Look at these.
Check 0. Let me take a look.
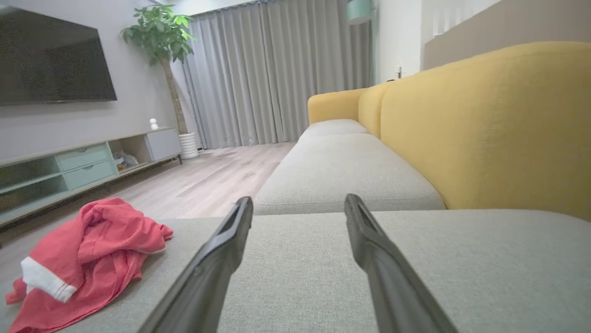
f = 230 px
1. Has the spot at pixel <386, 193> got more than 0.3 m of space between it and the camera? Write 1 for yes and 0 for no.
1
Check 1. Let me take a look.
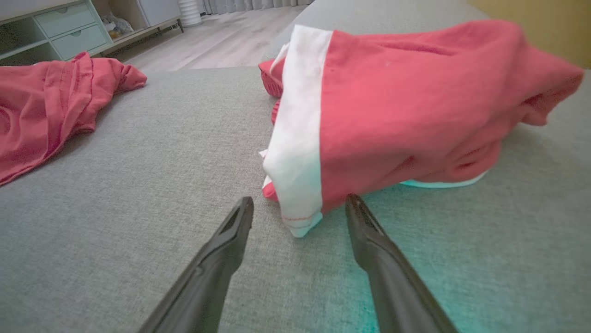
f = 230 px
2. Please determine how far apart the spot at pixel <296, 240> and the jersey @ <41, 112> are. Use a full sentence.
Taking depth into account, the spot at pixel <296, 240> and the jersey @ <41, 112> are 0.28 m apart.
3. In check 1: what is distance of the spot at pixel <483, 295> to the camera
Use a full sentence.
The distance from the camera to the spot at pixel <483, 295> is 0.09 m.
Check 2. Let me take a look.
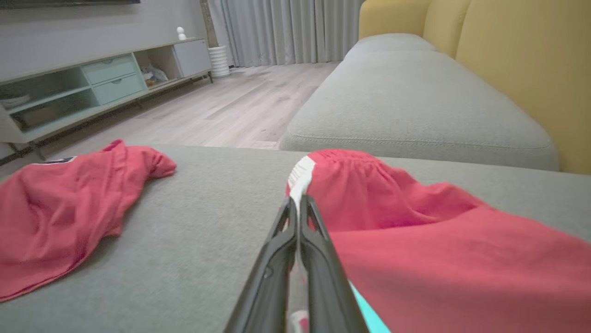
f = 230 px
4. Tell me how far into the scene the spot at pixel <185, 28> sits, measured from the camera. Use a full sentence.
The spot at pixel <185, 28> lies at roughly 2.73 m from the camera.
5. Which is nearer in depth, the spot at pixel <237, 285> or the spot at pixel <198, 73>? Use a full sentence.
Of the spot at pixel <237, 285> and the spot at pixel <198, 73>, nearest the camera position is the spot at pixel <237, 285>.
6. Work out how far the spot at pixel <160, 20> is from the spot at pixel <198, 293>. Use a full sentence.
The Euclidean distance from the spot at pixel <160, 20> to the spot at pixel <198, 293> measures 3.23 m.
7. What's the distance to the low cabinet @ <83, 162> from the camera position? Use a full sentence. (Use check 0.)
The low cabinet @ <83, 162> is at a depth of 1.84 m.
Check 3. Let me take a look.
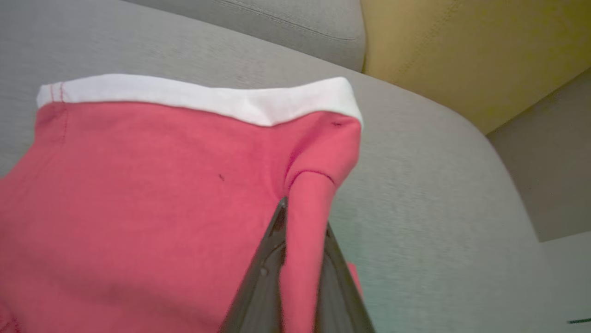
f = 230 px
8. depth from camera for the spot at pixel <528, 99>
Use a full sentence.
The distance between the lens and the spot at pixel <528, 99> is 0.40 m.
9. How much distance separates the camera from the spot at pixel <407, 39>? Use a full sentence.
The depth of the spot at pixel <407, 39> is 0.37 m.
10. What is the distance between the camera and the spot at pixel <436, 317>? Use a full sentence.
The spot at pixel <436, 317> lies at roughly 0.16 m from the camera.
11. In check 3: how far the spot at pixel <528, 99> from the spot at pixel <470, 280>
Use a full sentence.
Going straight from the spot at pixel <528, 99> to the spot at pixel <470, 280> covers 0.43 m.
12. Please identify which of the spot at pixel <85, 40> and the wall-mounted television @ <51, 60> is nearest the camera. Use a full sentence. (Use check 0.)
Of the wall-mounted television @ <51, 60> and the spot at pixel <85, 40>, the one nearer the lens is the wall-mounted television @ <51, 60>.
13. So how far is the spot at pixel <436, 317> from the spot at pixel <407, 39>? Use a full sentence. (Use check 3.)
The actual distance between the spot at pixel <436, 317> and the spot at pixel <407, 39> is close to 0.40 m.
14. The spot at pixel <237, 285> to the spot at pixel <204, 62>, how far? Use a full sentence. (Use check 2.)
Measured point to point, the spot at pixel <237, 285> and the spot at pixel <204, 62> are 3.08 m apart.
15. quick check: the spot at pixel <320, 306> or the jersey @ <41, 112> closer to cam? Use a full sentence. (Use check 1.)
Between the jersey @ <41, 112> and the spot at pixel <320, 306>, the nearer to the camera turns out to be the spot at pixel <320, 306>.
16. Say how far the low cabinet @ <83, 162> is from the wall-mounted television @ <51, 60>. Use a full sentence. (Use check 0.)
The distance separating the low cabinet @ <83, 162> and the wall-mounted television @ <51, 60> is roughly 0.92 m.
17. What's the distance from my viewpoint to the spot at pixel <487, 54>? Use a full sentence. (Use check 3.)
From where the picture was taken, the spot at pixel <487, 54> is about 0.33 m away.
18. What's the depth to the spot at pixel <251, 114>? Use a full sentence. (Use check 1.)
The spot at pixel <251, 114> is at a depth of 0.21 m.
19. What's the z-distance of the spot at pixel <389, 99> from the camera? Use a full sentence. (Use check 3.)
From the lens, the spot at pixel <389, 99> is about 0.27 m away.
